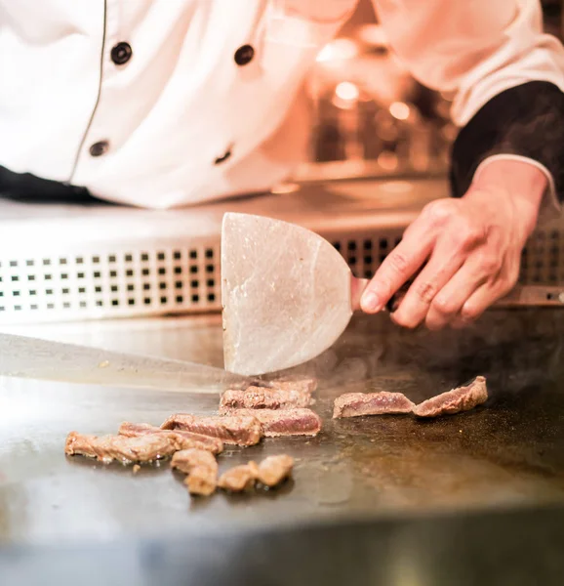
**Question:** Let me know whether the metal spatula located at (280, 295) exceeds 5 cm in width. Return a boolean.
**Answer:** true

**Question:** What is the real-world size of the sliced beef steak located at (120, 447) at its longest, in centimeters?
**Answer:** around 6.5 cm

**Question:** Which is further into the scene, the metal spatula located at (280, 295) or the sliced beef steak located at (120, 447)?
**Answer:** the metal spatula

